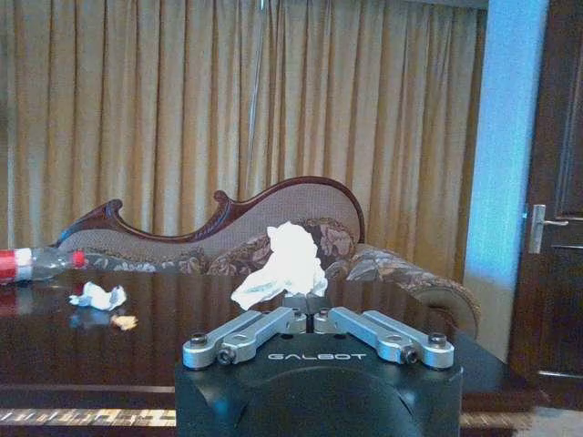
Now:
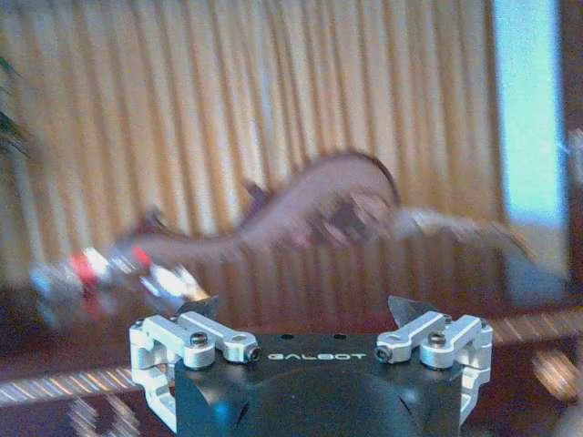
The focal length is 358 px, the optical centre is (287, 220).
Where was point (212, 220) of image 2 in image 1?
[174, 221]
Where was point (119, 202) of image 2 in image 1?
[79, 184]
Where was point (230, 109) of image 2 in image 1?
[214, 111]
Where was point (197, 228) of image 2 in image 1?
[157, 226]
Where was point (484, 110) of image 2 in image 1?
[459, 160]
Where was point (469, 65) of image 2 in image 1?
[452, 114]
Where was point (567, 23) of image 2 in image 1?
[544, 96]
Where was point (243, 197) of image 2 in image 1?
[210, 202]
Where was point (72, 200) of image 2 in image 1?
[27, 173]
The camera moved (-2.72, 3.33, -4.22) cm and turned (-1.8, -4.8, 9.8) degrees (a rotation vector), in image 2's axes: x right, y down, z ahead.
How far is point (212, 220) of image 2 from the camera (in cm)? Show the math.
In image 1: (174, 221)
Lens distortion: small
With the camera's turn undone = (174, 221) rotated by (1.8, 4.8, -9.8) degrees = (207, 226)
Disparity in y = 226 - 220 = 6 px, too small to triangulate
Depth by eye ~ 255.1 cm
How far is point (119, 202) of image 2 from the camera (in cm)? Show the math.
In image 1: (79, 184)
Lens distortion: small
With the camera's turn undone = (79, 184) rotated by (1.8, 4.8, -9.8) degrees = (113, 206)
Disparity in x = 113 - 119 = -6 px, too small to triangulate
Depth by eye ~ 251.4 cm
